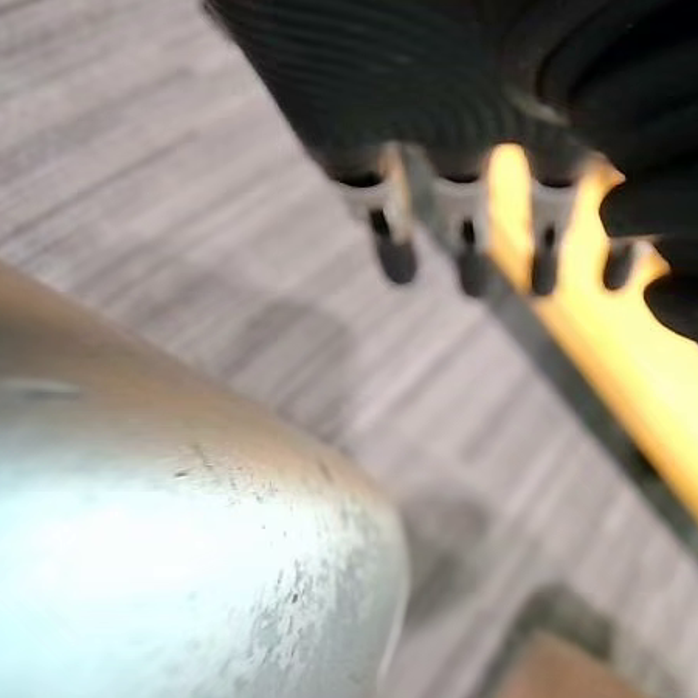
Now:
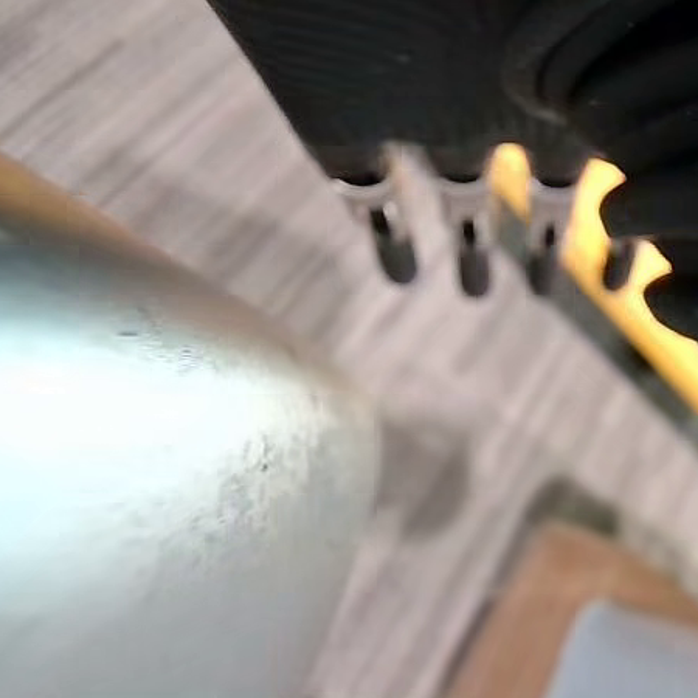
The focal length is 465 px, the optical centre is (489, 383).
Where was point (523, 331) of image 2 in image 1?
[532, 426]
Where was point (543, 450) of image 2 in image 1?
[541, 553]
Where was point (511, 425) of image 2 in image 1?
[510, 522]
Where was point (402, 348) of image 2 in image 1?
[411, 431]
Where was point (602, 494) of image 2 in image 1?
[598, 608]
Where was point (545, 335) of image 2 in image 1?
[553, 430]
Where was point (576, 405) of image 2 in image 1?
[578, 507]
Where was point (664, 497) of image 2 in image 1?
[664, 616]
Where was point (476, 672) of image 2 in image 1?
out of view
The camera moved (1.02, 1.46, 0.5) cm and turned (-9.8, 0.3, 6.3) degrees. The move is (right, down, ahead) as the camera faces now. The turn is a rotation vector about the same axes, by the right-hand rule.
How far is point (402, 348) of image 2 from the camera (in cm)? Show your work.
Match in image 1: (411, 431)
Lens distortion: small
Corrected for the turn = (411, 431) rotated by (9.8, -0.3, -6.3) degrees = (410, 360)
Shift in y = 360 − 348 = 12 px
Pixels from centre = 360 − 383 = -23 px
Depth = (focal length × move down − pixels from centre × move ahead) / shift = (465 × 1.46 − (-23) × 0.5) / 12 = (678.9 − (-11.5)) / 12 = 690.4 / 12 = 57.5 cm
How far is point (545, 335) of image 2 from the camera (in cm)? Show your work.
Match in image 1: (553, 430)
Lens distortion: small
Corrected for the turn = (553, 430) rotated by (9.8, -0.3, -6.3) degrees = (551, 343)
Shift in y = 343 − 335 = 8 px, too small to triangulate
Depth by eye ≈ 67.8 cm
